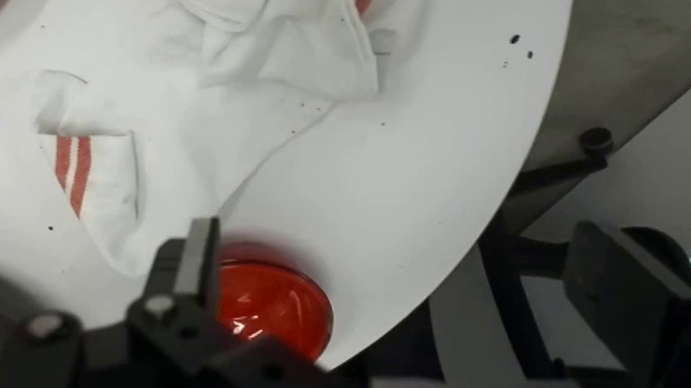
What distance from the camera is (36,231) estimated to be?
513mm

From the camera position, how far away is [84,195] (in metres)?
0.484

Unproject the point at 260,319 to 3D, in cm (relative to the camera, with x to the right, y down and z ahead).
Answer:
(-7.8, 11.5, 58.2)

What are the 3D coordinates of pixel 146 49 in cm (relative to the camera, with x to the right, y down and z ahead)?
(-13.9, -10.2, 43.0)

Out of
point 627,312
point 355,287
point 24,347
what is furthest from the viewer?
point 355,287

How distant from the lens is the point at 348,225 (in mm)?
551

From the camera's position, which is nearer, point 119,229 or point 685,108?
point 119,229

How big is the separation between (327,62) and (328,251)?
0.596 ft

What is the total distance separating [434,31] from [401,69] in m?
0.034

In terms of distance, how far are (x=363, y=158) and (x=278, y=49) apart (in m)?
0.117

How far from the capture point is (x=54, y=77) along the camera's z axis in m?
0.433

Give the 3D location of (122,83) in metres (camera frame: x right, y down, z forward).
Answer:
(-0.161, -0.080, 0.442)

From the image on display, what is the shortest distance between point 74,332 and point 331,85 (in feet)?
1.247

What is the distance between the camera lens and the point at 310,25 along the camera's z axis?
0.438m

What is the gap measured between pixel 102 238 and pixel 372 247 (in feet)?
0.759

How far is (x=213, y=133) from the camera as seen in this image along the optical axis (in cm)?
47.0

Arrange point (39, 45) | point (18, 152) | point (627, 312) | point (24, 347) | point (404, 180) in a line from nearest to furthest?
point (24, 347) < point (627, 312) < point (39, 45) < point (18, 152) < point (404, 180)

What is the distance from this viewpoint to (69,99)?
1.458 ft

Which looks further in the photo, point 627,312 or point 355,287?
point 355,287

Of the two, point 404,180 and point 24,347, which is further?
point 404,180

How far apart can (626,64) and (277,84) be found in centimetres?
114.3

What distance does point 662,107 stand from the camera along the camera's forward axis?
147.3 cm

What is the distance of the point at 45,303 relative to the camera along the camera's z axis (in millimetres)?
565
